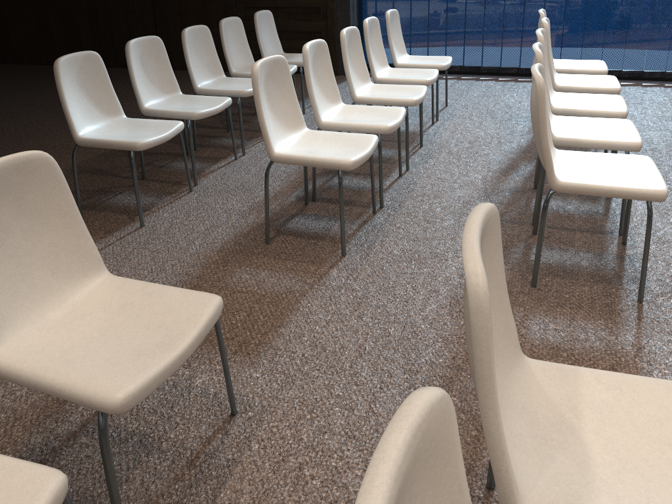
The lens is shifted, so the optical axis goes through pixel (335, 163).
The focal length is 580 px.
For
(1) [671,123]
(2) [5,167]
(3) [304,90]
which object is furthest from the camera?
(3) [304,90]

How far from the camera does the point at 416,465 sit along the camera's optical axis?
25.0 inches

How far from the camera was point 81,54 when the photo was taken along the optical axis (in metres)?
3.25

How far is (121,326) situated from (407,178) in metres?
2.42

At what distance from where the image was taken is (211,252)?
2854 mm

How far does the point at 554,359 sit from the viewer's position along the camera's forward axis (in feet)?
6.65

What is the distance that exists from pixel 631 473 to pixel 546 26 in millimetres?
3303

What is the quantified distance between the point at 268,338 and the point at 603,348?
123cm

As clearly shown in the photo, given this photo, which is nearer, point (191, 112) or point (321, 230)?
point (321, 230)

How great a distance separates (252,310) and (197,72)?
7.98 feet

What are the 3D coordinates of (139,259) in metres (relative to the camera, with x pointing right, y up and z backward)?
(-0.96, -0.47, -2.81)

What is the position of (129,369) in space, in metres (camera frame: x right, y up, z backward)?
(-0.48, -0.49, -1.35)

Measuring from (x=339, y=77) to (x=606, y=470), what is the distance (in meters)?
5.96

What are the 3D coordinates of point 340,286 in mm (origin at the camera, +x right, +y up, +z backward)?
(22, -540, -2521)

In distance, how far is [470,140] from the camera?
4.39m

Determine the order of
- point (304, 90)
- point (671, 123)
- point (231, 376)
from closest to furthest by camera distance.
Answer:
point (231, 376)
point (671, 123)
point (304, 90)

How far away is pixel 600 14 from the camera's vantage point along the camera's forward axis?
234 inches

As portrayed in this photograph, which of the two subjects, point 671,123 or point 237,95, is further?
point 671,123

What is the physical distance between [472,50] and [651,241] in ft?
13.2

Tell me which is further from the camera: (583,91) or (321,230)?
(583,91)

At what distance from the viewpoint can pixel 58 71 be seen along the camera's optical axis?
3070mm

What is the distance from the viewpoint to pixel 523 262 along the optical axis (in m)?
2.66

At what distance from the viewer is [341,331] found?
222 centimetres
